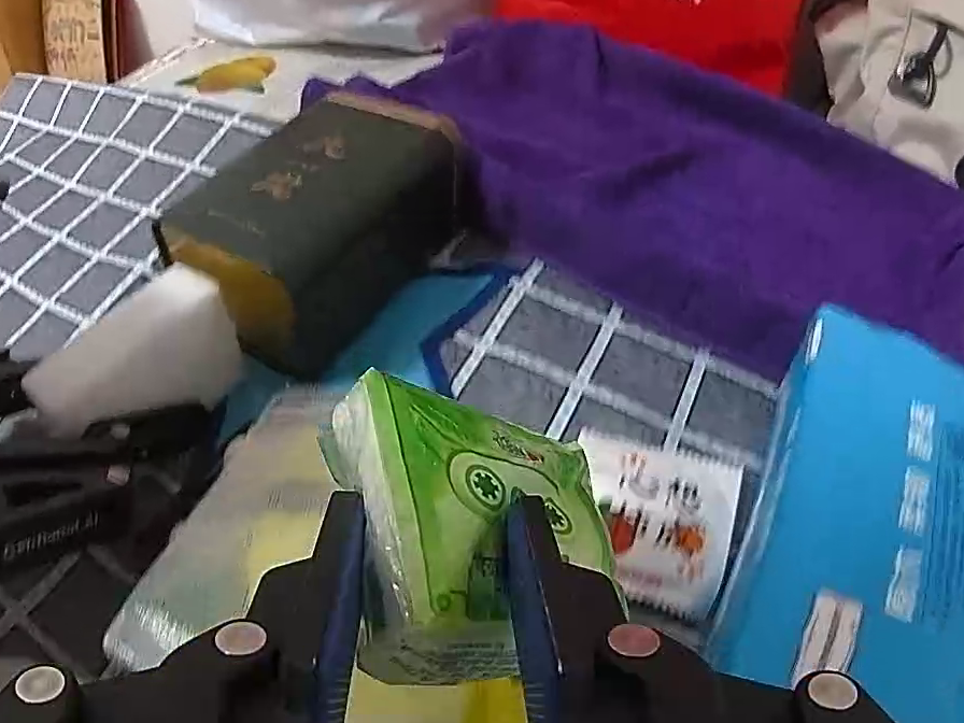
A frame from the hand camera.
[request] In a left-to-right mirrored copy of this picture, which half holds the blue tissue pack: right or left?
[reply] Left
[request] To move the blue tissue pack away from the middle of the image, do I slide it left or right?
[reply] Right
